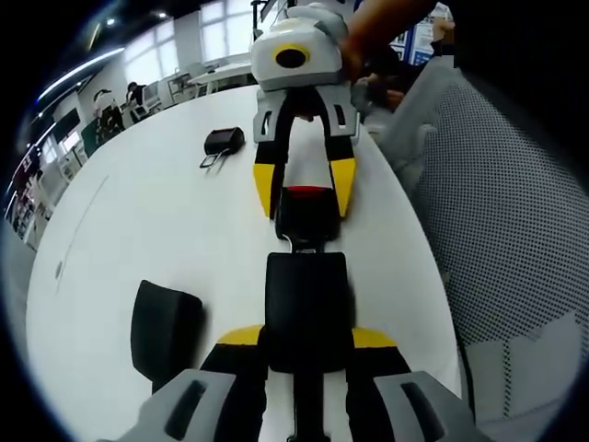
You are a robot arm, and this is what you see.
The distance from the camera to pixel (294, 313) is 9.5 cm.
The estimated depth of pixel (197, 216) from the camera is 17.8 cm.
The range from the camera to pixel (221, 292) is 13.6 cm.
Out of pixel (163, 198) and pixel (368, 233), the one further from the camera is pixel (163, 198).
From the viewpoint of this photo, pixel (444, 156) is 16.2 cm away.
